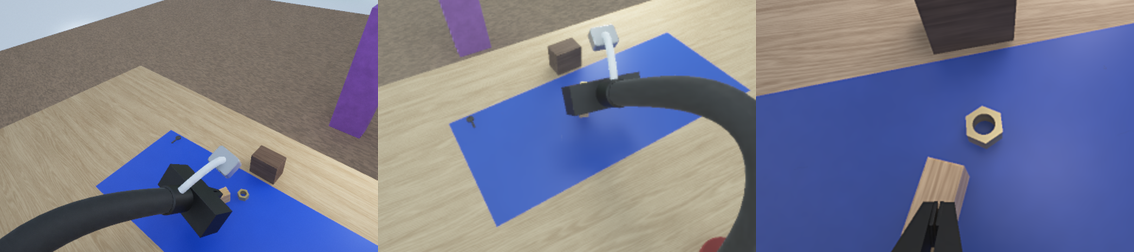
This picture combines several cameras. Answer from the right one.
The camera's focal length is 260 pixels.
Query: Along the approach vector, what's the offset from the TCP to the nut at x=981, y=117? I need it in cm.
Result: It's 7.6 centimetres.
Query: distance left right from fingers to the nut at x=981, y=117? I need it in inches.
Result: Close to 0.9 inches to the right.
